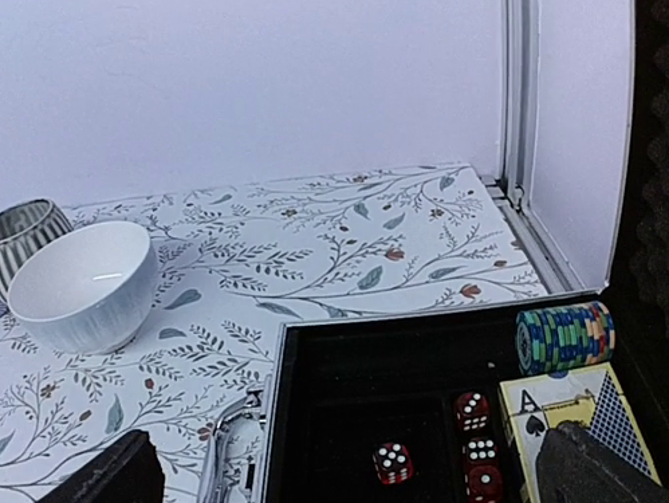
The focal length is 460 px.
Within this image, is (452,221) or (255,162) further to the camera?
(255,162)

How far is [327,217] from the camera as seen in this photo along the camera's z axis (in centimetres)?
43.4

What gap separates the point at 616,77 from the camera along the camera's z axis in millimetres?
265

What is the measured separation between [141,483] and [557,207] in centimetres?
42.2

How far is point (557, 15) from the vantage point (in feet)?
1.11

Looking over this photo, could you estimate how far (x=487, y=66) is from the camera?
17.16 inches

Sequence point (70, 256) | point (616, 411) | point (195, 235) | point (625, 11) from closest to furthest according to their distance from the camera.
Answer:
point (616, 411) → point (625, 11) → point (70, 256) → point (195, 235)

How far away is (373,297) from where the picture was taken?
0.33 metres

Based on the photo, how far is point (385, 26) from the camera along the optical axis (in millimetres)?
416

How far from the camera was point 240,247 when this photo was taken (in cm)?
40.6

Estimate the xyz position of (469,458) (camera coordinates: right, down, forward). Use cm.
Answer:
(6.4, 9.9, 19.7)

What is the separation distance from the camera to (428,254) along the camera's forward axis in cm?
36.7

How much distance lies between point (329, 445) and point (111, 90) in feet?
1.44

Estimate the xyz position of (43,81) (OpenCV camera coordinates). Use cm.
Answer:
(-34.7, -19.5, 44.0)

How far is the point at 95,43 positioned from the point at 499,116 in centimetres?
45.6

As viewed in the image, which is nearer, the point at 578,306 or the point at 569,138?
the point at 578,306

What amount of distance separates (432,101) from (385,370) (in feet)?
1.04

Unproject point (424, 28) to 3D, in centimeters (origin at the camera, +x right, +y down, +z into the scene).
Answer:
(9.0, -22.3, 41.7)

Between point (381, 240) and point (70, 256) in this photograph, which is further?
point (381, 240)

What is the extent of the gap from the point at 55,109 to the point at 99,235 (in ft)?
0.81

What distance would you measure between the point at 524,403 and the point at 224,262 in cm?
27.1

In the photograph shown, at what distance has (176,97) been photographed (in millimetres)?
458

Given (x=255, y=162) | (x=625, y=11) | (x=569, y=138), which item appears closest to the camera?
(x=625, y=11)
